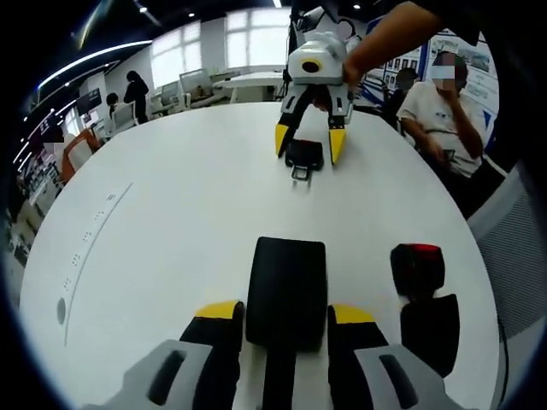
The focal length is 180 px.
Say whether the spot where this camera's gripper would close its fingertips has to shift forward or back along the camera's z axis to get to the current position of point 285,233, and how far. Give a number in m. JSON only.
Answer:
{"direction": "forward", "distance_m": 0.057}

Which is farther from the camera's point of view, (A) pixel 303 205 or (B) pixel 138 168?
(B) pixel 138 168

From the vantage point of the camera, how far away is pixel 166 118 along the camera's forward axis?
52.1 centimetres

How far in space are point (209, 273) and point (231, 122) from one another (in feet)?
1.252

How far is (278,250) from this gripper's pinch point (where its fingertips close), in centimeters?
4.0

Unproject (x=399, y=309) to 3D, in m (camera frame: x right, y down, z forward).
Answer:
(0.102, 0.076, 0.119)

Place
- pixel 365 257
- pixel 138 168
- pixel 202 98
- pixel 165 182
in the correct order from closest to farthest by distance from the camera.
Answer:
pixel 365 257 < pixel 165 182 < pixel 138 168 < pixel 202 98

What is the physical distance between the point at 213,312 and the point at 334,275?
101 mm

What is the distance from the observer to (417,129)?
0.674 metres

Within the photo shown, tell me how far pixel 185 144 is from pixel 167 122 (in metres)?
0.307

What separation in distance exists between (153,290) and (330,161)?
0.282 m

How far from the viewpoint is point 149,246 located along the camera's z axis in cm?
15.8

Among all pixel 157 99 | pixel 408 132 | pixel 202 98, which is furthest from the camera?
pixel 157 99

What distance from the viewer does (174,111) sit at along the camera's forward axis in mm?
2128

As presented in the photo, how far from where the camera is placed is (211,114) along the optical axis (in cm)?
46.2

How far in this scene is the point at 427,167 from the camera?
279mm

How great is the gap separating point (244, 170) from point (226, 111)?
1.218 ft

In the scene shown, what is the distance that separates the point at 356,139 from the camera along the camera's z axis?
32.6cm

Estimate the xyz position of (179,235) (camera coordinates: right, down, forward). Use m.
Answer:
(-0.108, 0.014, 0.169)

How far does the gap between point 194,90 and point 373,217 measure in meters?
2.995

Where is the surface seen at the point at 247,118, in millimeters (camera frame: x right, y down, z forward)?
(-87, -265, 404)

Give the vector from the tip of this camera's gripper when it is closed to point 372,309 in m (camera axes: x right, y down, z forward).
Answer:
(0.070, 0.013, 0.007)

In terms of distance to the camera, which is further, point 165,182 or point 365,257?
point 165,182

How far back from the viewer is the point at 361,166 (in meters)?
0.255

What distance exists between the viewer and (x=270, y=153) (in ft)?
0.894

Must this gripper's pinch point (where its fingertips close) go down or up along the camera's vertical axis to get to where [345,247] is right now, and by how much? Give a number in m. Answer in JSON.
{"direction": "up", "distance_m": 0.035}

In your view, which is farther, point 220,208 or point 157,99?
point 157,99
